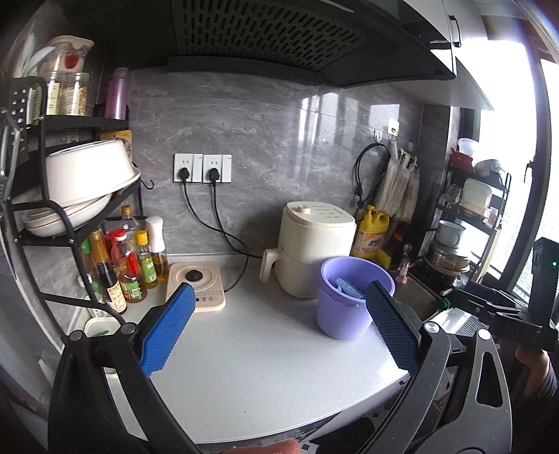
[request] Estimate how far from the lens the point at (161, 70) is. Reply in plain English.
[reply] The estimated depth of the point at (161, 70) from the camera is 43.5 cm.
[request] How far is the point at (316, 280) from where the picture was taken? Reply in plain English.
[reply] The camera depth at the point at (316, 280) is 60.5 cm.
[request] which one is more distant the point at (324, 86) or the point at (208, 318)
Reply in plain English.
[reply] In this photo, of the point at (324, 86) and the point at (208, 318), the more distant one is the point at (324, 86).
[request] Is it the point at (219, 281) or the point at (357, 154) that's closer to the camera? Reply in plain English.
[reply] In the depth comparison of the point at (219, 281) and the point at (357, 154), the closer one is the point at (219, 281).
